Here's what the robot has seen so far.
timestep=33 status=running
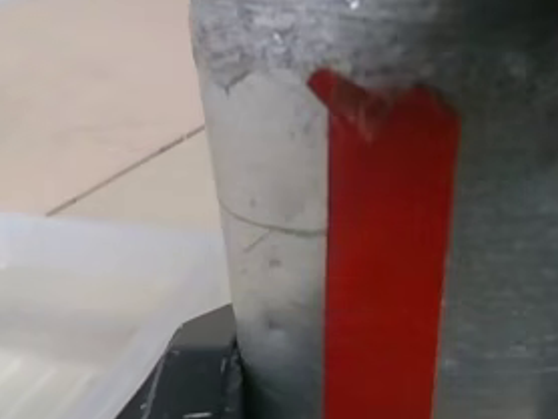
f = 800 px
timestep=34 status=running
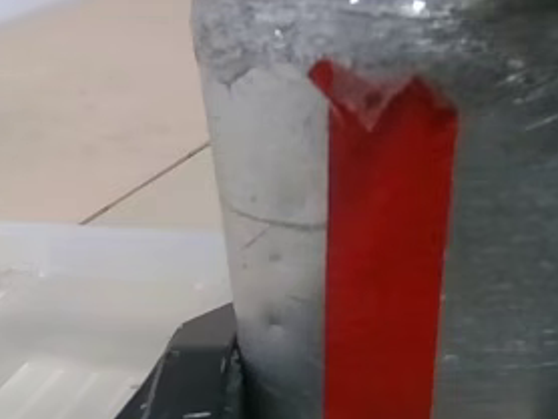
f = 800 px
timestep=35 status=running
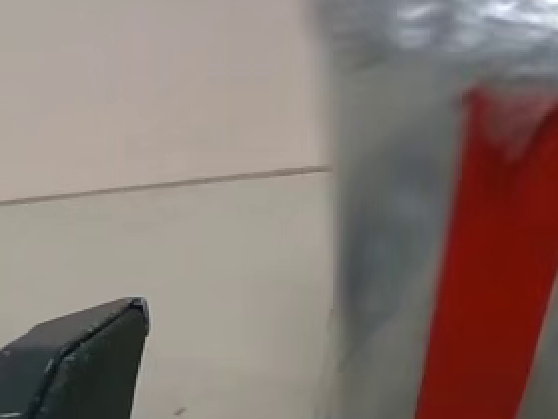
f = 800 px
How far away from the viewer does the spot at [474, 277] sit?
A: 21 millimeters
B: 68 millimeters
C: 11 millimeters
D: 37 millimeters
B
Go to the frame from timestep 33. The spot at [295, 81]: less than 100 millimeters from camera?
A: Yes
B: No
A
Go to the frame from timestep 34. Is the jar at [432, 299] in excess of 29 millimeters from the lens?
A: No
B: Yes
B
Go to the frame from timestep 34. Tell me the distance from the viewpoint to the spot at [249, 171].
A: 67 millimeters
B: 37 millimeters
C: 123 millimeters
A
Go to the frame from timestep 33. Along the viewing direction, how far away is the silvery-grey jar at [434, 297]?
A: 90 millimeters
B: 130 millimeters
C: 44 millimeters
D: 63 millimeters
D
